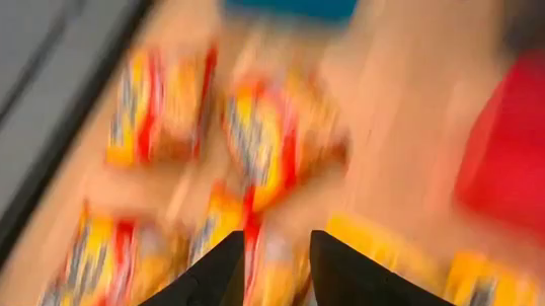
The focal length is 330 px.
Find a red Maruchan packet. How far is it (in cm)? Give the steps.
Location: (165, 82)
Edges: (152, 161), (170, 52)
Apparent span = √((170 − 152)² + (161 − 52)²) = 110 px
True span ≈ 11.4 cm
Distance = focal length × true span / apparent span = 330 × 11.4 / 110 = 34.2 cm
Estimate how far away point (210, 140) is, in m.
0.352
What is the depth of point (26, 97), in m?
1.422
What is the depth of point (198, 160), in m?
0.347
